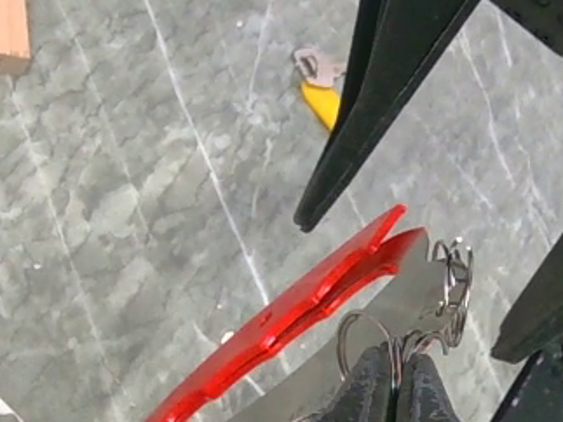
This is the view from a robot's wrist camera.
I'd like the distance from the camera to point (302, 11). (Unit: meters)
Close to 0.445 meters.
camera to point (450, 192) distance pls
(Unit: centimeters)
About 45.5 centimeters from the camera.
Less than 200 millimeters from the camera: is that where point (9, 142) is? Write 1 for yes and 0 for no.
0
